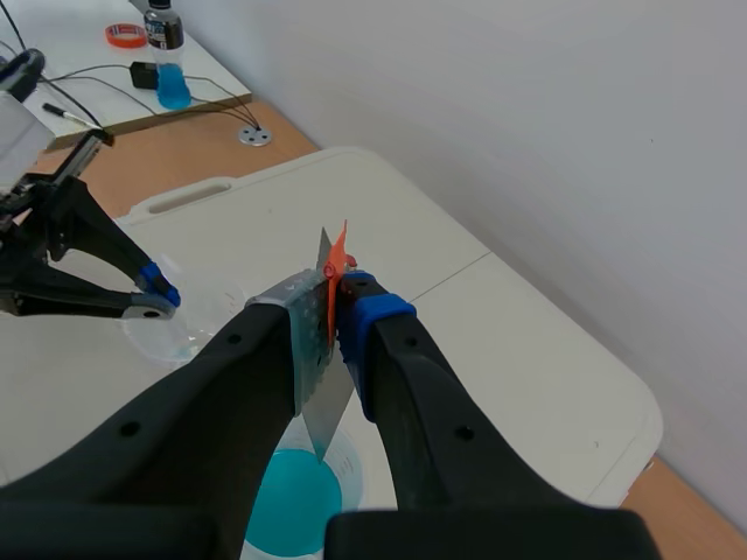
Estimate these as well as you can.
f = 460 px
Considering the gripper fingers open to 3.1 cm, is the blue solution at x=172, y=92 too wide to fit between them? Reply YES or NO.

YES

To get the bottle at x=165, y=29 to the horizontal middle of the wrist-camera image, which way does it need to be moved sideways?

right

